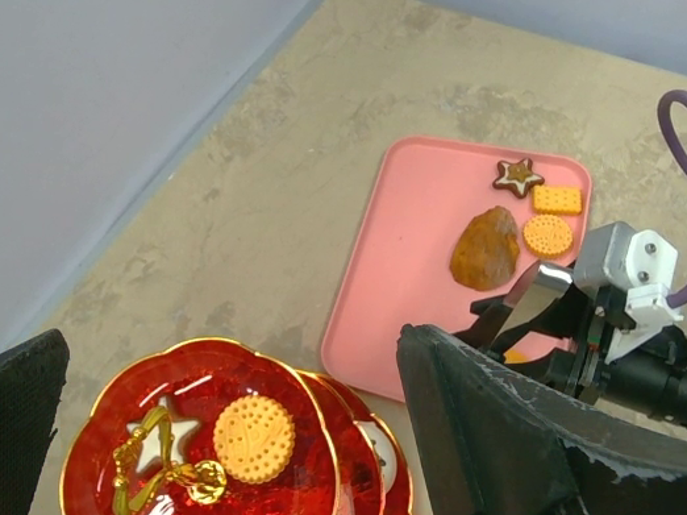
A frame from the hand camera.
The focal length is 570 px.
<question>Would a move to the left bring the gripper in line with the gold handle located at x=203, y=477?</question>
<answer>yes</answer>
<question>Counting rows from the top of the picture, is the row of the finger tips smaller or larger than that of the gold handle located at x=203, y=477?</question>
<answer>smaller</answer>
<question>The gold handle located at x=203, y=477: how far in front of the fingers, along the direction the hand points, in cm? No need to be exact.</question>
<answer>4 cm</answer>
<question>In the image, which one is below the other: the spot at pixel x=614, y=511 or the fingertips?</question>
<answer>the spot at pixel x=614, y=511</answer>
